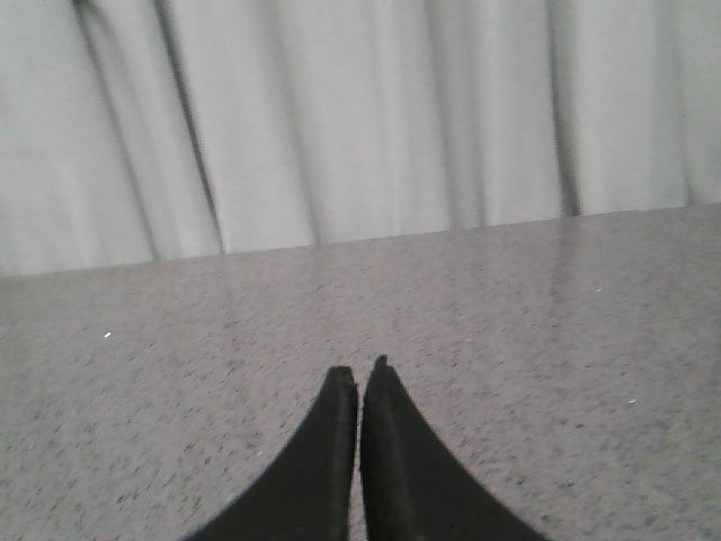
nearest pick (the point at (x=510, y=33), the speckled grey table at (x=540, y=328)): the speckled grey table at (x=540, y=328)
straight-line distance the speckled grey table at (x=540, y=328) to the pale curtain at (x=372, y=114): 30.1cm
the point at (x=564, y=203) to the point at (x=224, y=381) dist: 47.6cm
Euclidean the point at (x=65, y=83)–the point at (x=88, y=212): 12.9cm
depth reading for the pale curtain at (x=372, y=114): 59.9cm
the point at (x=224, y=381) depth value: 37.6cm
